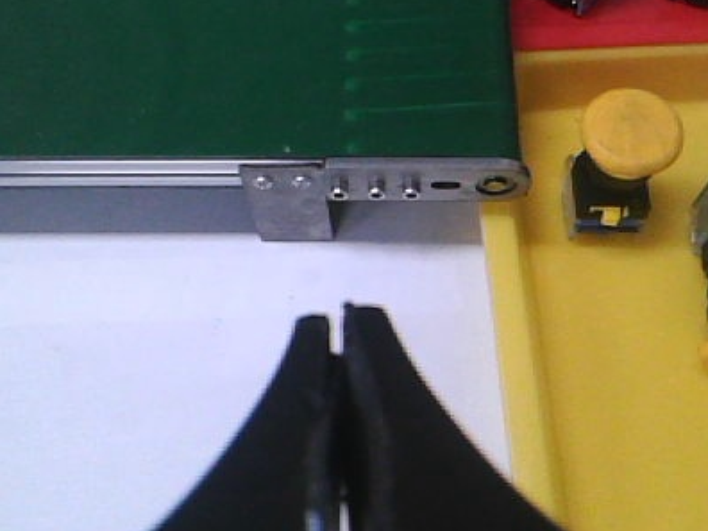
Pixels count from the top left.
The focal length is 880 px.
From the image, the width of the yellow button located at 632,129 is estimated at 36 mm.
